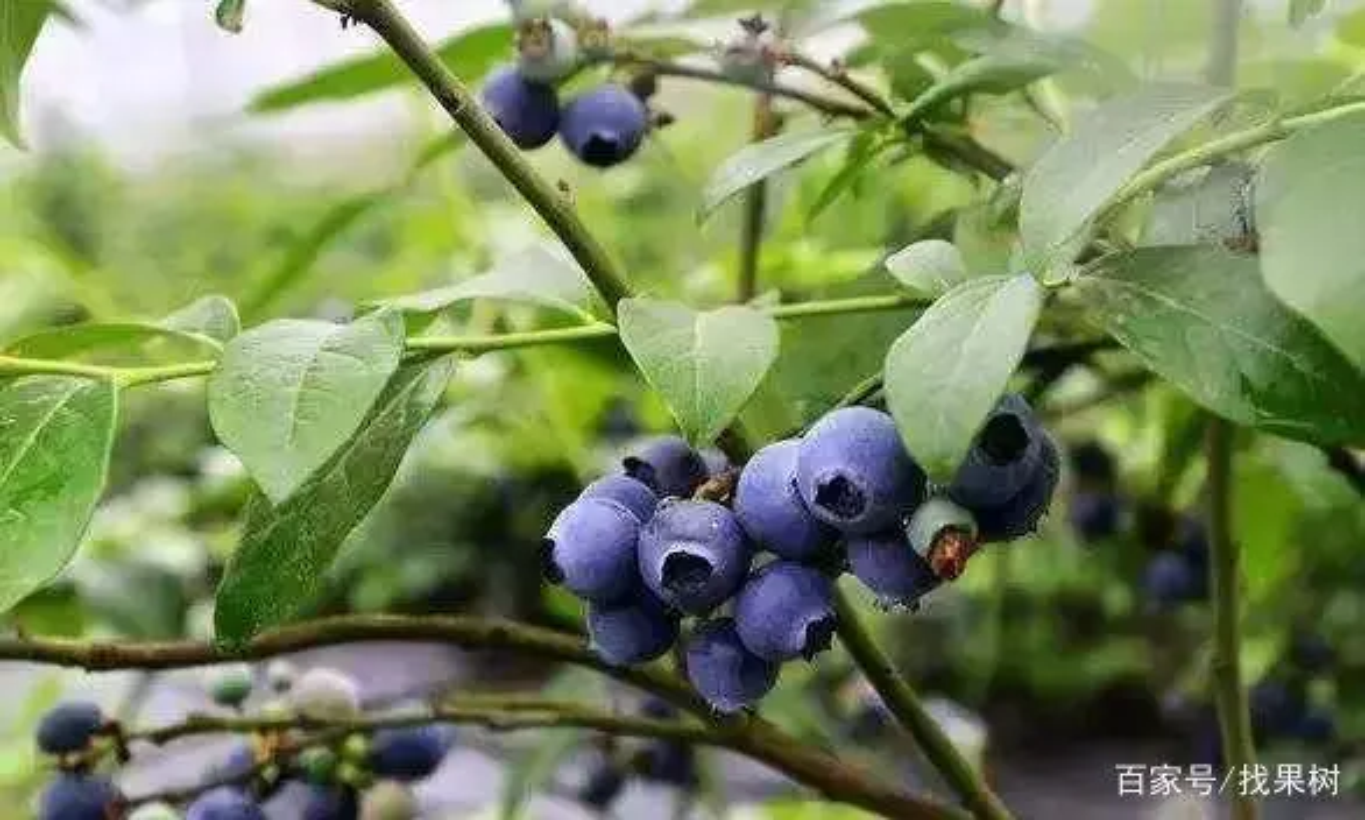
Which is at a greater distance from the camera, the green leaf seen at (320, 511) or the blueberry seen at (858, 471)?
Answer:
The green leaf, it's more distant.
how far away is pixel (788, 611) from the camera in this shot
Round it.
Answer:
I'd say 35 centimeters.
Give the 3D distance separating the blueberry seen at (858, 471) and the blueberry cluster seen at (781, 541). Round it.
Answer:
Somewhere around 2 centimeters.
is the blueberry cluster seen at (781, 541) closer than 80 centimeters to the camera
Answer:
Yes.
